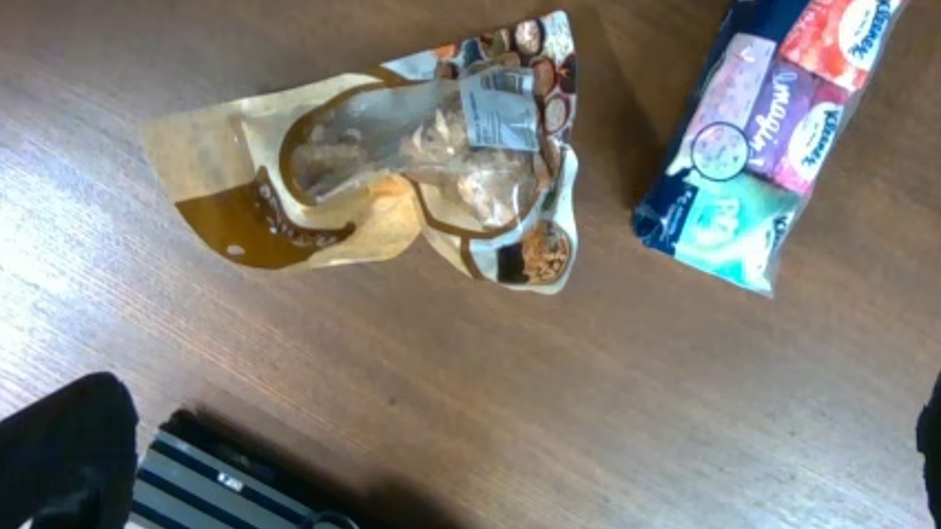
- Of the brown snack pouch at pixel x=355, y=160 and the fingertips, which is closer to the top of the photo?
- the brown snack pouch at pixel x=355, y=160
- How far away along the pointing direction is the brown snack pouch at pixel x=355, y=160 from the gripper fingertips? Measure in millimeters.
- roughly 253 millimeters
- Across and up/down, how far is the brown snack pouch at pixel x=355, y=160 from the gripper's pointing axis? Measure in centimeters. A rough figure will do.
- left by 10 centimeters, down by 9 centimeters
